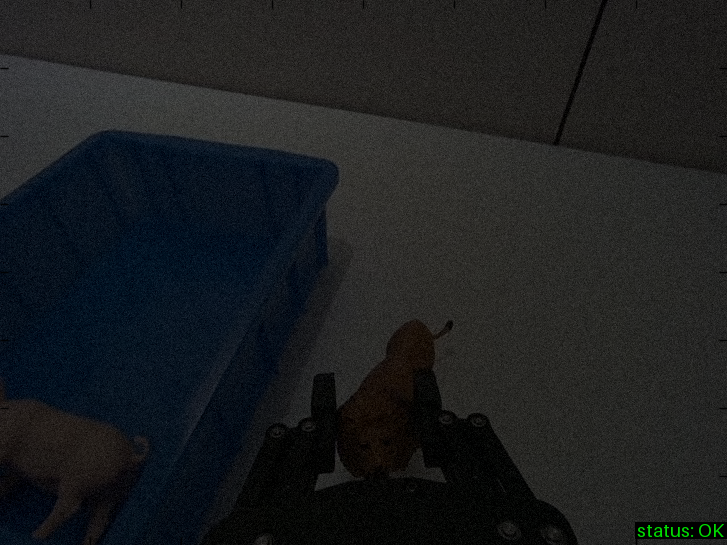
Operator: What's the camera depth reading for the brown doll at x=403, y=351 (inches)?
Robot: The camera depth at the brown doll at x=403, y=351 is 7.5 inches.
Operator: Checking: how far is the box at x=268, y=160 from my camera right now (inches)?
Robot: The box at x=268, y=160 lies at roughly 11.3 inches from the camera.
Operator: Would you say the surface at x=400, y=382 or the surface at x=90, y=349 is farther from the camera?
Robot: In terms of distance to the camera, between the surface at x=400, y=382 and the surface at x=90, y=349 the larger belongs to the surface at x=90, y=349.
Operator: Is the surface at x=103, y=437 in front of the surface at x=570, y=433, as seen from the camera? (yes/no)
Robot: yes
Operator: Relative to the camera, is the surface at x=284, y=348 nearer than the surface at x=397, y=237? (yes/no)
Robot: yes
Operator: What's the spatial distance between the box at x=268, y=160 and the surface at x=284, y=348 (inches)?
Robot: distance from the box at x=268, y=160 to the surface at x=284, y=348 is roughly 4.7 inches
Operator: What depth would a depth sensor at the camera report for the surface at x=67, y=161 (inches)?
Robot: The estimated depth of the surface at x=67, y=161 from the camera is 11.1 inches.
